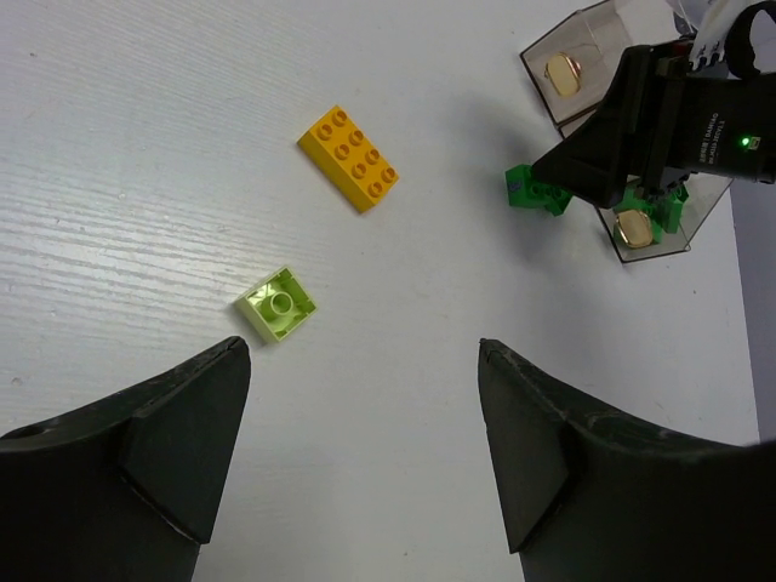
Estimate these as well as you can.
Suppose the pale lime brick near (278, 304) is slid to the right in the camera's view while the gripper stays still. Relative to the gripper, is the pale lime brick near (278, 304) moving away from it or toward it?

toward it

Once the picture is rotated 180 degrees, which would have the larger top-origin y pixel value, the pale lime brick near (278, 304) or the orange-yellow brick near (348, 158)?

the orange-yellow brick

